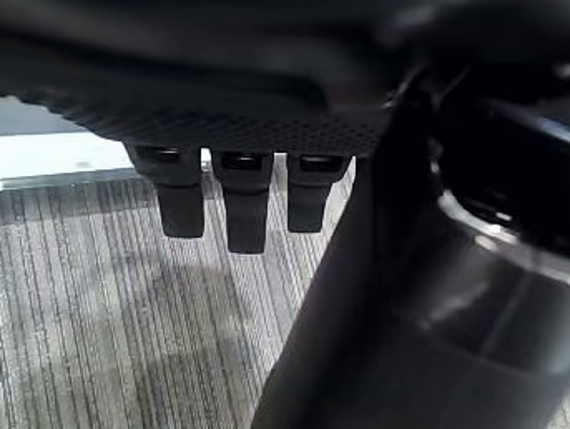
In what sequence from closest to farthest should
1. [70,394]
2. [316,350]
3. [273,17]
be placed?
1. [273,17]
2. [316,350]
3. [70,394]

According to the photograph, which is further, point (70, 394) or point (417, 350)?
point (70, 394)

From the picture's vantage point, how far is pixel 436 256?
2.44 inches

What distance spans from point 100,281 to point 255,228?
1.591ft

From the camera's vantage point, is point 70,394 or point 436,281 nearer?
point 436,281

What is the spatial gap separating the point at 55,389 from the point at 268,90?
59.6 centimetres

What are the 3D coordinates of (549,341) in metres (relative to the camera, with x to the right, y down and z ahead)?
(0.033, 0.016, 0.061)

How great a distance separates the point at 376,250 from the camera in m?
0.07

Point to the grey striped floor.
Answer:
[82,389]

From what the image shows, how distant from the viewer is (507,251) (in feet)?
0.19

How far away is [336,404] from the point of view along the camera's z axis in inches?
2.89

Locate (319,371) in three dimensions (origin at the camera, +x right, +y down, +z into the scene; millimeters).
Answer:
(5, 24, 76)

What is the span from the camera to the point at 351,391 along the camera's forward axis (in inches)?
2.81

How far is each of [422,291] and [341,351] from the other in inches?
0.65

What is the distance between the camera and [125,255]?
2.045 feet

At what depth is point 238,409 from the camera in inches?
24.29

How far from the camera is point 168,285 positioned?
63.1 centimetres

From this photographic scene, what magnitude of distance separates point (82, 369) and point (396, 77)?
0.60m
